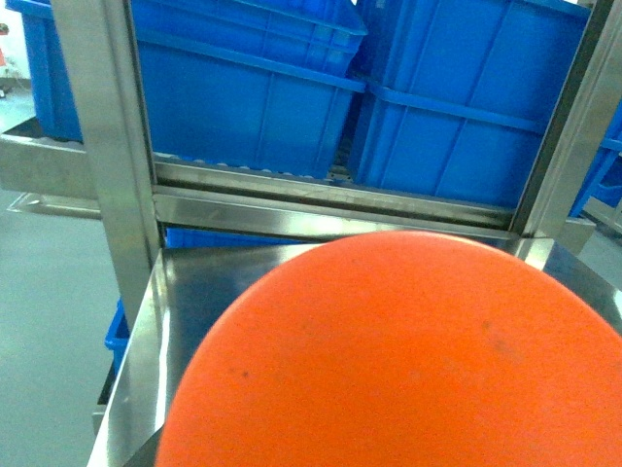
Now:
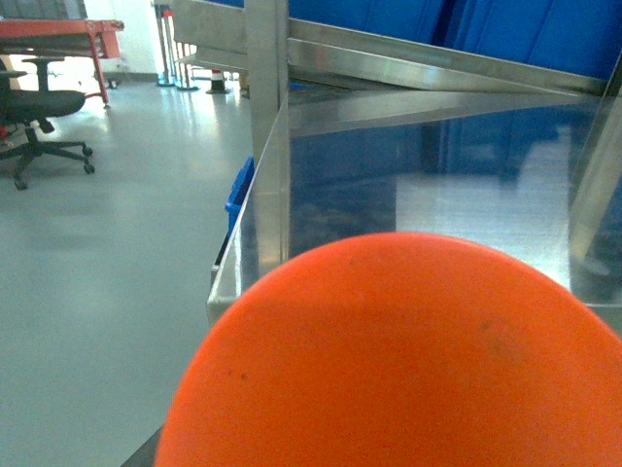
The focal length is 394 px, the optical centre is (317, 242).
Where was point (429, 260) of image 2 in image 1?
moved
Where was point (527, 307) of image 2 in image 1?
on the gripper
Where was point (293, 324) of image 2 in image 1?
moved
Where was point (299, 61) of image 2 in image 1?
[173, 217]
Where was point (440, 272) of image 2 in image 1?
moved
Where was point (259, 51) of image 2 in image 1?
[118, 212]
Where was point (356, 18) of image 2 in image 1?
[246, 143]
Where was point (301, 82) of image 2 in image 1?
[179, 229]
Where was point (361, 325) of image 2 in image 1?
moved
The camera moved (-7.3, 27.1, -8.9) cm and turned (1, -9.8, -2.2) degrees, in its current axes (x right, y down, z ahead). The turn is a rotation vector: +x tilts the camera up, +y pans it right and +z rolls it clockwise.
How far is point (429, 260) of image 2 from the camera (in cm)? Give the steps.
Same point in image 1: it moved, so can't triangulate
Estimated depth ≈ 6.6 cm
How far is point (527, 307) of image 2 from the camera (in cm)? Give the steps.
Same point in image 1: it moves with the camera, so can't triangulate
Estimated depth ≈ 6.0 cm
